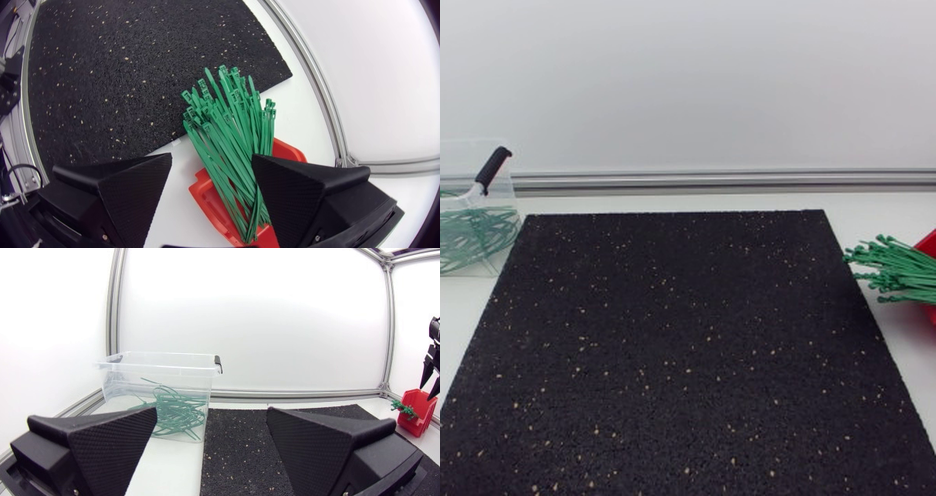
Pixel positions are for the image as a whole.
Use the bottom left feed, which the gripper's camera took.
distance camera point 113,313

51.9 cm

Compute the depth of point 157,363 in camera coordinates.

47.7 cm

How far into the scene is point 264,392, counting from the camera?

61.9 cm

